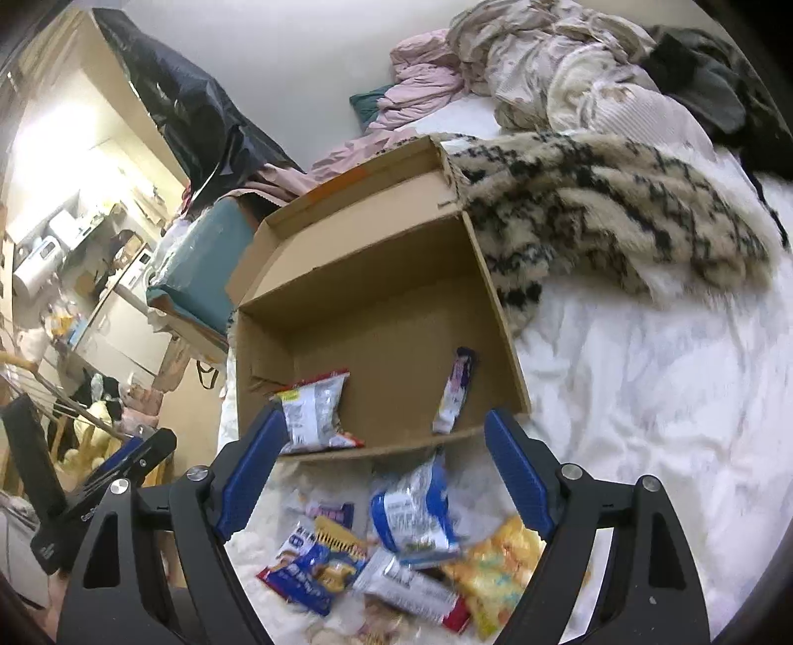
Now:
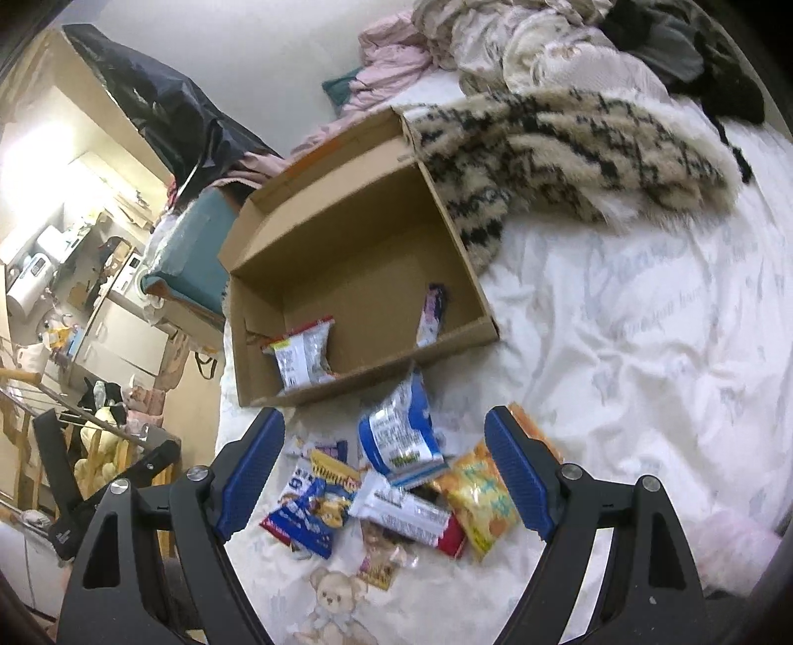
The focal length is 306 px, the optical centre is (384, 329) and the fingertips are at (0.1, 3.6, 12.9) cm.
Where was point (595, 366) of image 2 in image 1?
[623, 456]
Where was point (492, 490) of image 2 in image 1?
[506, 583]
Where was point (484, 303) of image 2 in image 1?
[519, 380]
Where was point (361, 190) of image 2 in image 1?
[393, 235]
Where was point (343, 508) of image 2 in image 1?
[346, 574]
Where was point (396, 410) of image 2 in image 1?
[415, 494]
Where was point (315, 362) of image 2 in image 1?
[326, 422]
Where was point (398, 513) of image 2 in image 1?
[405, 593]
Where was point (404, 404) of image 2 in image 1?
[423, 488]
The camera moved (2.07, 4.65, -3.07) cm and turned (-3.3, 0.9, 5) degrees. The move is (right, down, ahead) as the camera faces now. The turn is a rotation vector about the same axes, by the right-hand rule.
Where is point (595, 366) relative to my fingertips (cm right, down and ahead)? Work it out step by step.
In image 1: (623, 456)
Lens distortion: too large to triangulate
Depth by eye ≈ 22.0 cm
Right of the camera ≈ 18.6 cm
Down from the camera ≈ 3.2 cm
Offset = (right, down, depth) − fingertips = (18.6, 3.2, 22.0) − (0.1, 3.6, 12.9) = (18.5, -0.4, 9.1) cm
Between the fingers? no
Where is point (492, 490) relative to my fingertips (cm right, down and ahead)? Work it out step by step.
In image 1: (506, 583)
Lens distortion: too large to triangulate
Depth by eye ≈ 18.7 cm
Right of the camera ≈ 7.7 cm
Down from the camera ≈ 11.4 cm
Offset = (right, down, depth) − fingertips = (7.7, 11.4, 18.7) − (0.1, 3.6, 12.9) = (7.6, 7.8, 5.8) cm
Between the fingers? no
